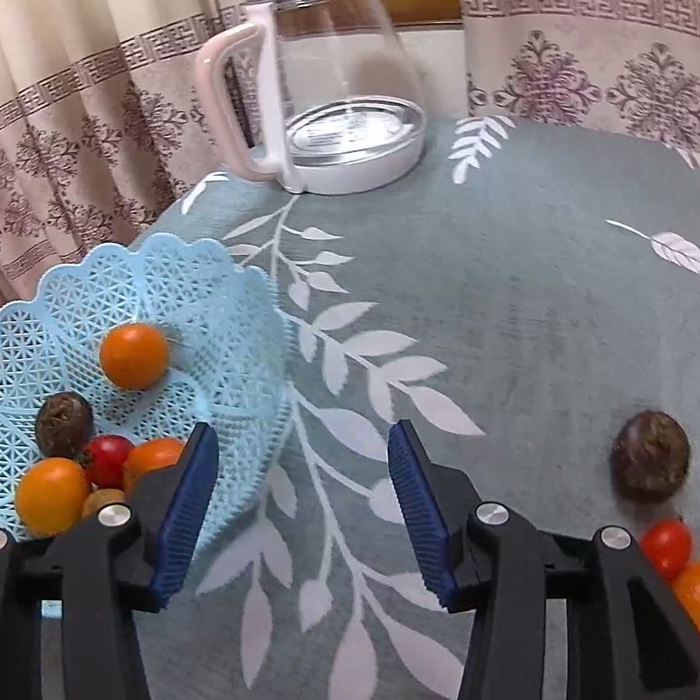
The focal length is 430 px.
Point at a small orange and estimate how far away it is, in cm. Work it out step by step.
Position in the image: (133, 355)
Opposite edges: (133, 390), (136, 322)
Span in pixels = √((136 − 133)² + (390 − 322)²) = 68 px
Physical span ≈ 3.9 cm
Depth = focal length × physical span / span in pixels = 430 × 3.9 / 68 = 24.7 cm
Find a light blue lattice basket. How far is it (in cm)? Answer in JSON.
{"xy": [195, 273], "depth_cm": 24.7}
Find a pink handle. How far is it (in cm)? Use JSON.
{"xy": [217, 96], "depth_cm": 28.7}
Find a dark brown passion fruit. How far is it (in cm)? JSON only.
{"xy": [63, 424], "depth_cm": 20.7}
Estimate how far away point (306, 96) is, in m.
0.338
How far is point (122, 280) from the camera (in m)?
0.262
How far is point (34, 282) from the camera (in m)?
1.079
